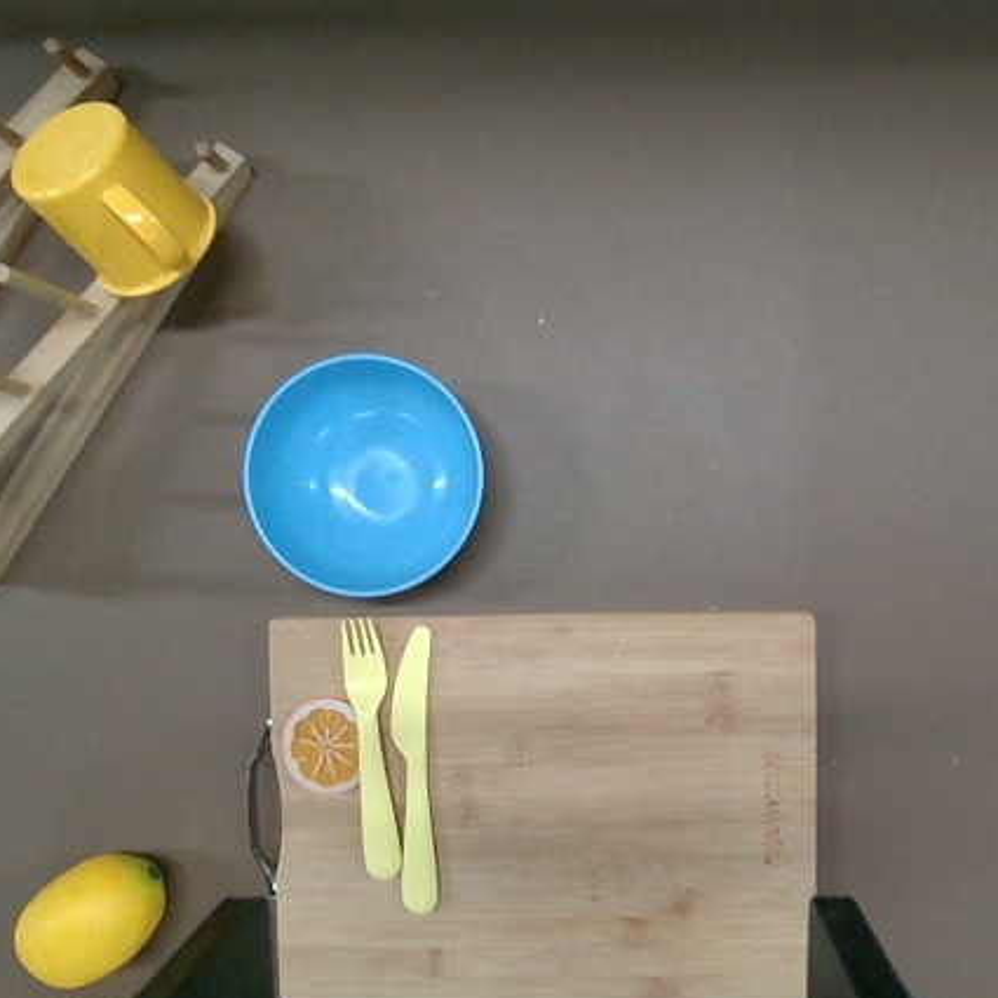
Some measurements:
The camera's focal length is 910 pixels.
Q1. How wide does the hand have to open to take the orange at [318, 745]?
A1. 1.8 in.

